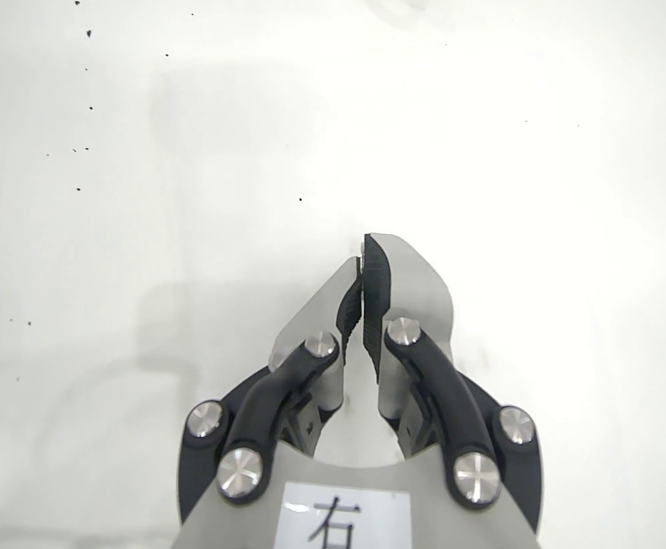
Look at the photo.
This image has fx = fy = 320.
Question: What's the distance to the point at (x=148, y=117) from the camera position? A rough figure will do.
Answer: 15cm.

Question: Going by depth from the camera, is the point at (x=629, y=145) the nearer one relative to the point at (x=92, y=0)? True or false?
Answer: False.

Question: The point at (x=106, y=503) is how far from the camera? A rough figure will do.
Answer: 14cm.

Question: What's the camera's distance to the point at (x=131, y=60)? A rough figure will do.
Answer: 15cm.

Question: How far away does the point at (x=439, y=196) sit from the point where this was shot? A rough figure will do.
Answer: 16cm.

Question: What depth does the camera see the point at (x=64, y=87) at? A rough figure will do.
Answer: 15cm.

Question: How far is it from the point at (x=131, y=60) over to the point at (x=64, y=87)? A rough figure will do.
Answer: 4cm.

